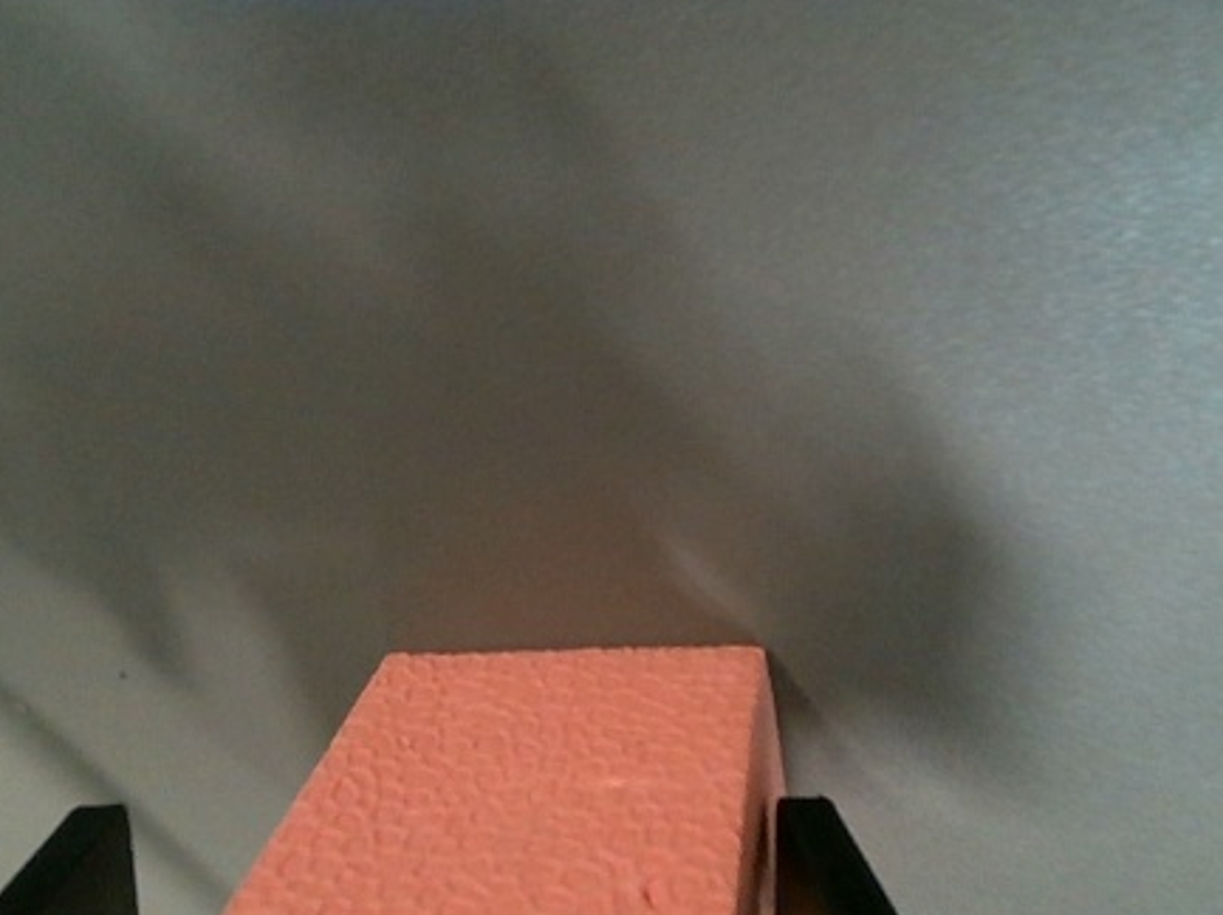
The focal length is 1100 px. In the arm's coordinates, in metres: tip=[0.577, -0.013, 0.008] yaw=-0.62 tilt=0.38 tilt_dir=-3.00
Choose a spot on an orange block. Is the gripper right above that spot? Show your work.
Orange block: pixel (501, 905)
Going straight down, the gripper lands at: (485, 776)
Error right in the picture: about 0.017 m
Error up in the picture: about 0.022 m (measured in the arm's xy plane; from this camera angle, the point appears below the landing spot)
Picture right, in the arm's axes = (cos(yaw), sin(yaw)) = (cos(-0.62), sin(-0.62)) = (0.814, -0.581)
Picture up, in the arm's axes = (-sin(yaw), cos(yaw)) = (0.581, 0.814)
Move = error right * picture right + error up * picture up = 0.017 * (0.814, -0.581) + 0.022 * (0.581, 0.814) = (0.027, 0.008) m
Goal = tip + move = (0.577, -0.013) + (0.027, 0.008) = (0.604, -0.005) m
Length of the move = sqrt(0.027^2 + 0.008^2) = 0.028 m
Lined up (within 0.02 m)? 0.028 >= 0.02, so no
